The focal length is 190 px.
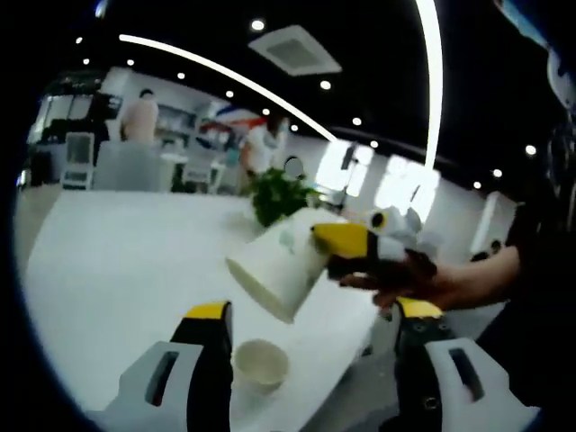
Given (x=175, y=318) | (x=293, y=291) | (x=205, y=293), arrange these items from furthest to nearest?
(x=205, y=293)
(x=175, y=318)
(x=293, y=291)

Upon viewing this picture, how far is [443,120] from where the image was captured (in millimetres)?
2497

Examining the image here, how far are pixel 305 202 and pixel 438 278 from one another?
26.77 inches

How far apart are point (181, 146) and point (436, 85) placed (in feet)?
16.903

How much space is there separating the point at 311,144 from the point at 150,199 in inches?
228.10

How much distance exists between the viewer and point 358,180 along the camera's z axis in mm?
5295

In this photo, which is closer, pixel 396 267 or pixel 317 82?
pixel 396 267

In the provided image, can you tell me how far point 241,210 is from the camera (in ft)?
3.692

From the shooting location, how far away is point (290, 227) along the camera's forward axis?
14.7cm

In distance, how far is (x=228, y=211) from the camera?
3.314 feet

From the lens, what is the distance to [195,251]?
1.786 ft

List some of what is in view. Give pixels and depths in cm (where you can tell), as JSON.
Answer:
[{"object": "white worktop", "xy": [126, 270]}, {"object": "small paper cup", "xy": [260, 364], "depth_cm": 19.4}, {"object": "green potted plant", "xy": [277, 193], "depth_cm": 76.9}]

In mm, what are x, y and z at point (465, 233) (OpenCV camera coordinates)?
(4178, 328, 3757)

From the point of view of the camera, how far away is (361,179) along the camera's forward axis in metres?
5.252

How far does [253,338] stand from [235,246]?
0.418 m

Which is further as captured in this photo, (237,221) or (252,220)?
(252,220)

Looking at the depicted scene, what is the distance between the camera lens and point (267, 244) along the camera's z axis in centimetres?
13.3

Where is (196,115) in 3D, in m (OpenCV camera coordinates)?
(-2.824, -2.696, 3.758)
